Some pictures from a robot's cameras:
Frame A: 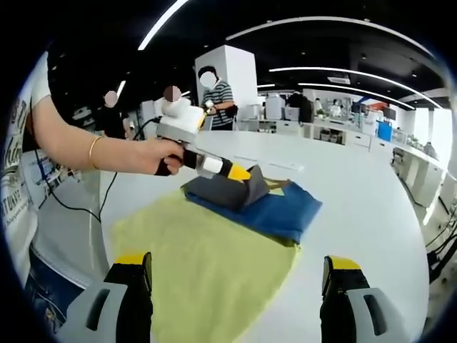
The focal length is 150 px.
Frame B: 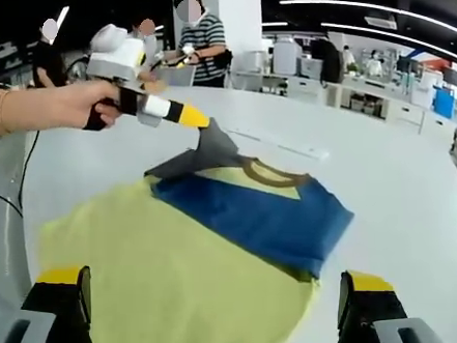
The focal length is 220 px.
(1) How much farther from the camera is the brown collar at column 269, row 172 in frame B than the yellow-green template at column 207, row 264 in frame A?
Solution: 21.1 centimeters
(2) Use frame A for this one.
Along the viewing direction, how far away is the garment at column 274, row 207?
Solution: ~31.0 centimeters
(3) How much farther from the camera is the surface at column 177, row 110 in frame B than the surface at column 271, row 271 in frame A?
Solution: 8.1 centimeters
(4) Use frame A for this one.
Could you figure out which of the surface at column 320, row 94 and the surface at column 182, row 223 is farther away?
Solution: The surface at column 320, row 94
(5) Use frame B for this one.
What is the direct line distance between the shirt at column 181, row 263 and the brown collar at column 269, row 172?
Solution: ~24.5 centimeters
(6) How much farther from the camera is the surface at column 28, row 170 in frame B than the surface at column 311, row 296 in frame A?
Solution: 29.9 centimeters
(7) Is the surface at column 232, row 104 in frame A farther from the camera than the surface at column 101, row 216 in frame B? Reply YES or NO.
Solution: YES
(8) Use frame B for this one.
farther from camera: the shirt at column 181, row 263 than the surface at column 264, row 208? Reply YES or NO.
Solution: NO
